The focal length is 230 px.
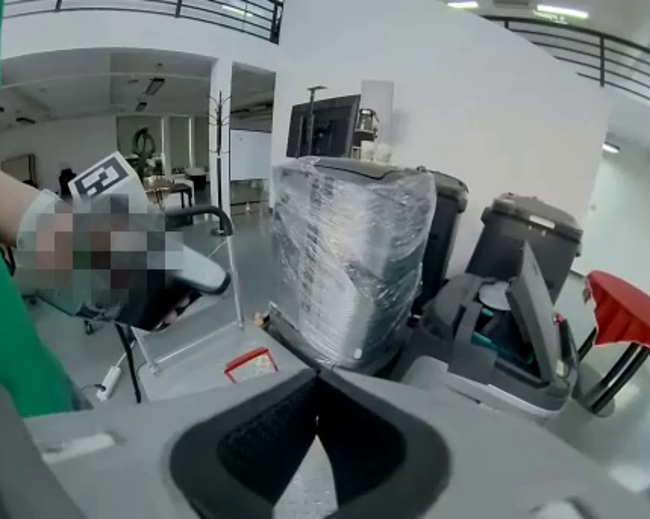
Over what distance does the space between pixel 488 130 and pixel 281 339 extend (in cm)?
222.7

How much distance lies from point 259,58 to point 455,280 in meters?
3.893

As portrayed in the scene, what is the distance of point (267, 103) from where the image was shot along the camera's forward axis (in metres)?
5.339

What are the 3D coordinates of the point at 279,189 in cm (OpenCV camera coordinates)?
(-19.8, -30.6, 96.3)

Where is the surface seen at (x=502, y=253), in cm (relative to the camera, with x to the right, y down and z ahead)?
(97.4, -3.3, 108.4)

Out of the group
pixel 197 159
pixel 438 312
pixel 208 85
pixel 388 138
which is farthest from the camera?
pixel 197 159

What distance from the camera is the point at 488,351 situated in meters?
0.522

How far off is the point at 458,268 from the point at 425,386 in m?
1.644

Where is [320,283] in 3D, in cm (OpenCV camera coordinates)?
(-1.8, 10.0, 92.9)

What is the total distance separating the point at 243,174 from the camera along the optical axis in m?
3.642

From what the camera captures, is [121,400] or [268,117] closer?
[121,400]

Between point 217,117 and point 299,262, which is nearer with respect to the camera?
point 299,262

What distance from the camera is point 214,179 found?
2.772 m

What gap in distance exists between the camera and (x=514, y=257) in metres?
1.038

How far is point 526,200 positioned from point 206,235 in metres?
3.202

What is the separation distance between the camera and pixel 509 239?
103.5 centimetres

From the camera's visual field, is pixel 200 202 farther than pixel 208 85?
Yes

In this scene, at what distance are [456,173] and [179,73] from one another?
4.492 metres

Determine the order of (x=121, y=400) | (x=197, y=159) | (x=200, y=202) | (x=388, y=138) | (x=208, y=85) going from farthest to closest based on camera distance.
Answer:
(x=197, y=159) > (x=200, y=202) > (x=208, y=85) > (x=388, y=138) > (x=121, y=400)

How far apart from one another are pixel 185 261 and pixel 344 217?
0.679m

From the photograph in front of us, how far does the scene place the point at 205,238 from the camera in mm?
2682

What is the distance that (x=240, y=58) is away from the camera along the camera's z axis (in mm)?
2492

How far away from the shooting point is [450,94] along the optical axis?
1.635 metres
